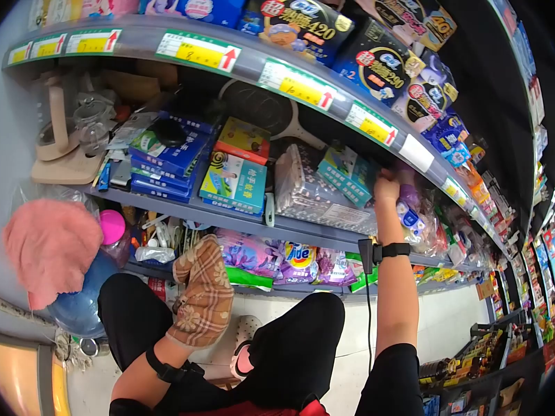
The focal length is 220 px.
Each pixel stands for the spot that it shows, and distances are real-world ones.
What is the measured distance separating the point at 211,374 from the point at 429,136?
1.01 metres

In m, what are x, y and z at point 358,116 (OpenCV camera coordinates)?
(0.109, -0.123, 0.254)

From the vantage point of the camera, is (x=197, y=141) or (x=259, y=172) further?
(x=259, y=172)

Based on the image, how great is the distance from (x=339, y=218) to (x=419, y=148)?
0.919 feet

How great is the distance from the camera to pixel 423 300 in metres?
1.30

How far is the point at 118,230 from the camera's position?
0.49m

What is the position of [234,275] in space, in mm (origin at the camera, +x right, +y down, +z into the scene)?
(-142, 223, 677)

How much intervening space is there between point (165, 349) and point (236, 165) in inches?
16.79

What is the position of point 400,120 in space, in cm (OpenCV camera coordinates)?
(20.6, -14.5, 29.2)

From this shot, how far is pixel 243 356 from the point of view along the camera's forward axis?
0.66 metres

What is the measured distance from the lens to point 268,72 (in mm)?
207

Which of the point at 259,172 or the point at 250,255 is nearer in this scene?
the point at 259,172

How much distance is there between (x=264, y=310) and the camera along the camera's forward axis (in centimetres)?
86.2

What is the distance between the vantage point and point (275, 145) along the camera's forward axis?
700 mm

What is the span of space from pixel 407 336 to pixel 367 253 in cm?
17.8

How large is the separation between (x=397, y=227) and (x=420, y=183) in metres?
0.47

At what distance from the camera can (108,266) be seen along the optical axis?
418 millimetres

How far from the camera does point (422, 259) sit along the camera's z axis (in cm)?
75.1

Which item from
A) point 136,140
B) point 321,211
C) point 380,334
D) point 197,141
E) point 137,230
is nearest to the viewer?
point 380,334

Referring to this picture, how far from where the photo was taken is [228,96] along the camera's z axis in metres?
0.56

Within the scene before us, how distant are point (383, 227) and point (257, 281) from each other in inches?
18.50

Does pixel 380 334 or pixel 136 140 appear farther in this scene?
pixel 136 140

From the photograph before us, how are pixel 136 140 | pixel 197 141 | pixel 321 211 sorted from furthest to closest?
1. pixel 321 211
2. pixel 197 141
3. pixel 136 140
